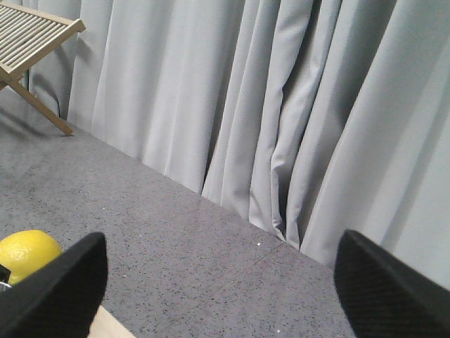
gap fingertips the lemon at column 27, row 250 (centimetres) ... 29.0
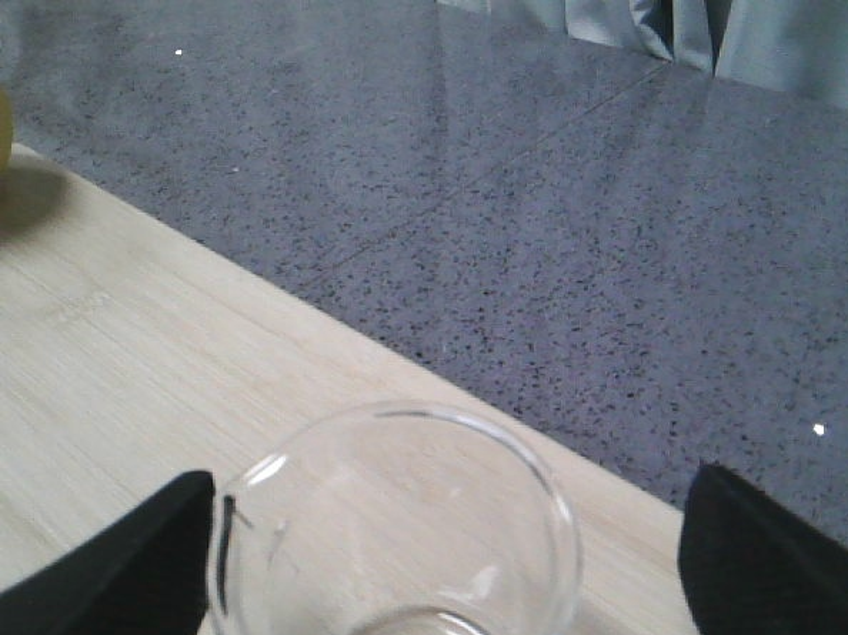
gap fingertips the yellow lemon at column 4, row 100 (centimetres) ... 24.5
